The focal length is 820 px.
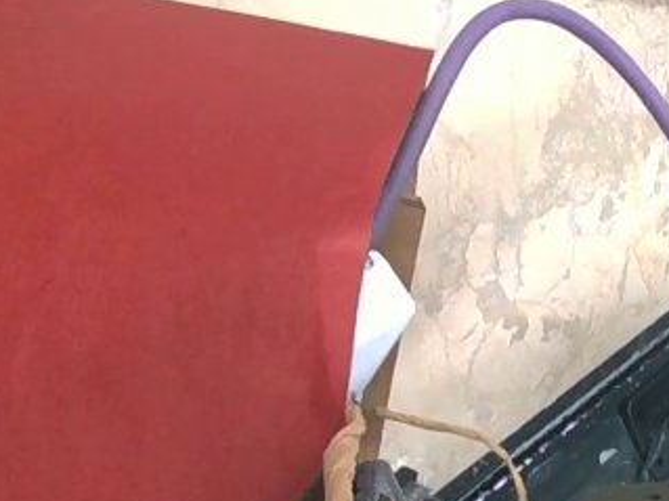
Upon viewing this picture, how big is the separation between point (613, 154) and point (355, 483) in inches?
20.54

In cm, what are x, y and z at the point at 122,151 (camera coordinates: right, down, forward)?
(-4.5, -2.0, 18.1)

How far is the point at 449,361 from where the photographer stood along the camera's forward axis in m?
0.511

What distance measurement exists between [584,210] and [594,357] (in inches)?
4.14

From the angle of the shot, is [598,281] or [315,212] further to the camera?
[598,281]

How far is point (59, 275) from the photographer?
0.563 feet

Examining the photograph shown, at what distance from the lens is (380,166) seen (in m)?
0.173

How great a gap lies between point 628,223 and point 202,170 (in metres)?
0.486

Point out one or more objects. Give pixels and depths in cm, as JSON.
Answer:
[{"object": "bag handle", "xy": [468, 449], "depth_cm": 51.1}]

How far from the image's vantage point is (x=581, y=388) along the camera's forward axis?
0.559 m

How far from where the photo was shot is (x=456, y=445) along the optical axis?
0.507 metres

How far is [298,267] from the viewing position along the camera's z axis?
166mm

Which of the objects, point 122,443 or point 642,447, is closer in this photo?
point 122,443

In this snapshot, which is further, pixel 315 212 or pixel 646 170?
pixel 646 170

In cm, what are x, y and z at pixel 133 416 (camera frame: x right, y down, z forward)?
(-4.0, 3.3, 16.2)

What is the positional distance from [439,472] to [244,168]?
369 millimetres

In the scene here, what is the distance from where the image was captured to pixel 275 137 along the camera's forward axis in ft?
0.585

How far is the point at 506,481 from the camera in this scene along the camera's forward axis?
0.518 metres
